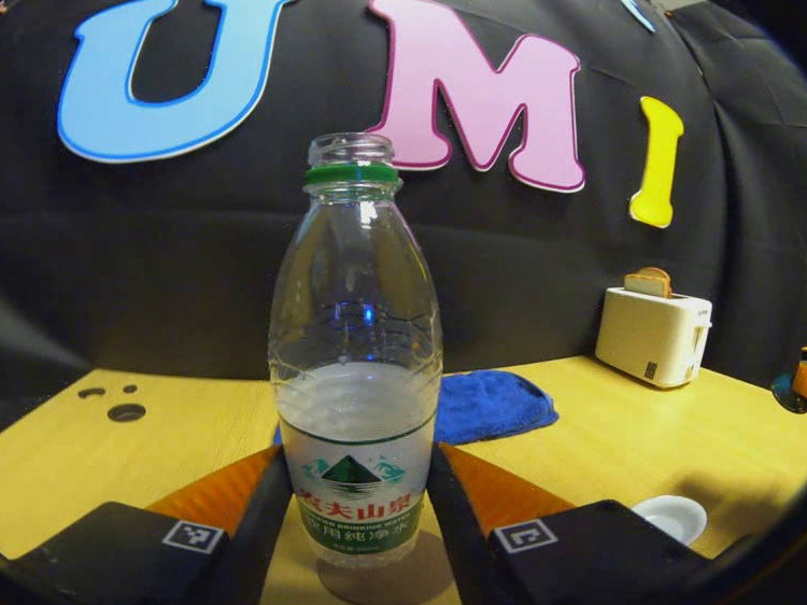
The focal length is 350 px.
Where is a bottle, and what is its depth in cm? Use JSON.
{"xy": [353, 320], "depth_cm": 9.6}
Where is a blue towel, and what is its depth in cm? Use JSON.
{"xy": [492, 404], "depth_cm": 39.5}
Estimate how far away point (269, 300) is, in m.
0.44
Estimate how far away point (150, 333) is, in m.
0.43
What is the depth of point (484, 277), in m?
0.47
